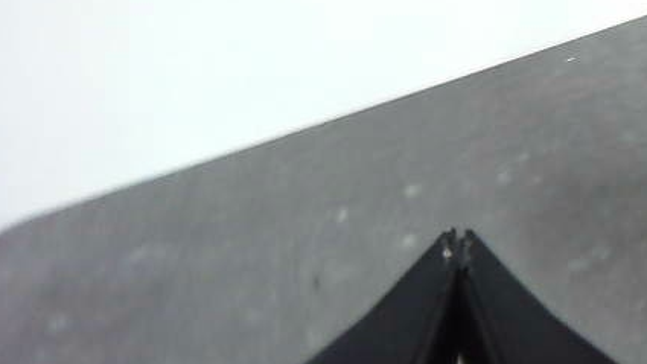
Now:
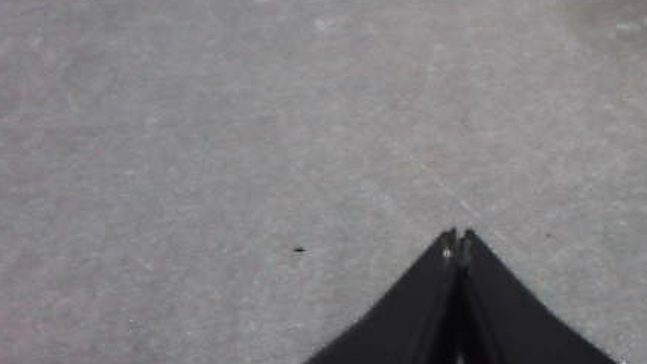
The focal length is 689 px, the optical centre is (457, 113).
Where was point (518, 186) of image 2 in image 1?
out of view
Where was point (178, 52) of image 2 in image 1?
out of view
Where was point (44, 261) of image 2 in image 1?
out of view
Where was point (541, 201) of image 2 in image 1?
out of view
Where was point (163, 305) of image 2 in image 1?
out of view
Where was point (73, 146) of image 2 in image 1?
out of view
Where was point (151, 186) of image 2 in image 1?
out of view
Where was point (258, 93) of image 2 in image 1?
out of view
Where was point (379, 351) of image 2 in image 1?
on the gripper
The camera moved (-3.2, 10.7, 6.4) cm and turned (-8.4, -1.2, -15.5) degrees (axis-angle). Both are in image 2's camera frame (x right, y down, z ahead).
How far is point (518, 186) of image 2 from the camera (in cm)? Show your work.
In image 1: out of view, so can't triangulate
Depth ≈ 30.5 cm
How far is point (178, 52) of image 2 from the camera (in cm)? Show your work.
In image 1: out of view, so can't triangulate
Depth ≈ 40.2 cm
